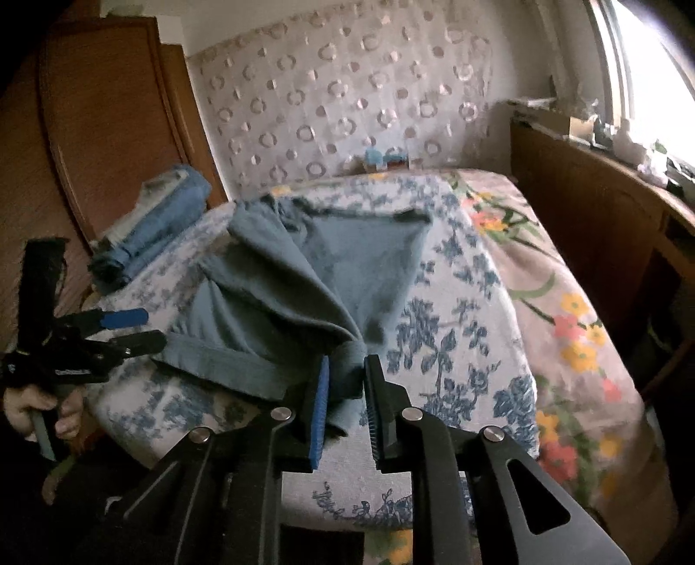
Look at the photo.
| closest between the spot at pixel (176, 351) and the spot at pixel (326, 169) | the spot at pixel (176, 351) |
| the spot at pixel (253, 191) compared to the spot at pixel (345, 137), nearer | the spot at pixel (345, 137) |
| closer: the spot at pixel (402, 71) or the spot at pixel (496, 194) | the spot at pixel (496, 194) |
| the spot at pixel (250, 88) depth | 1.52 m |
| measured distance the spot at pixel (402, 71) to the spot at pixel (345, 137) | 0.68 m |
